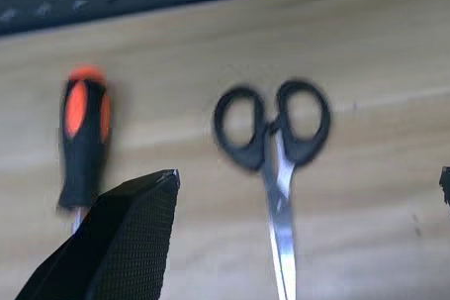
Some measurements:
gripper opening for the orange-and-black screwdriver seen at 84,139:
2.6 centimetres
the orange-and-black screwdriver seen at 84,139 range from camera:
22.0 centimetres
